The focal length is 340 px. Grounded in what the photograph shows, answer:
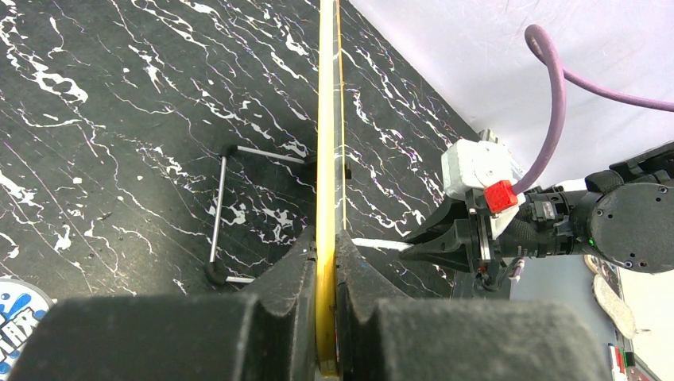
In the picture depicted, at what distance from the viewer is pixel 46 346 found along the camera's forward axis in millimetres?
30

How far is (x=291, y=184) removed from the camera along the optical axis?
422 millimetres

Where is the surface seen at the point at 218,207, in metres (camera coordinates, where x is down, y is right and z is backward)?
(0.014, -0.117, -0.356)

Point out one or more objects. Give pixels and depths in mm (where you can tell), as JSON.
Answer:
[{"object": "whiteboard", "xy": [327, 119], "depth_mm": 139}, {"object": "wire stand", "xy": [218, 209]}]

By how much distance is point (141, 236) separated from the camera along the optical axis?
1.005 ft

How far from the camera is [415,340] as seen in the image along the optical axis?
0.031 m

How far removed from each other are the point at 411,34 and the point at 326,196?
2.285ft

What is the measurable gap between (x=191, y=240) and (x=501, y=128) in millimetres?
711

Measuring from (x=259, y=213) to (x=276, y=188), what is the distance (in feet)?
0.135

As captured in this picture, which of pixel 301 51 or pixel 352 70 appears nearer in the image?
pixel 301 51

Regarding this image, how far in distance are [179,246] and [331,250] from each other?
0.253 m

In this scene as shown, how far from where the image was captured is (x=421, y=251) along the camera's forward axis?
0.357 meters

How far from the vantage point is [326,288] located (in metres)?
0.106

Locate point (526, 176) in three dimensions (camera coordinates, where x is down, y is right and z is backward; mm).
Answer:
(-11, 125, -217)

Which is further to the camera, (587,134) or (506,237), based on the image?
(587,134)

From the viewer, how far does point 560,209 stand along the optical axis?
290 millimetres

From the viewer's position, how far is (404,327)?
31mm

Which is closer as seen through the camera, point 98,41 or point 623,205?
point 623,205
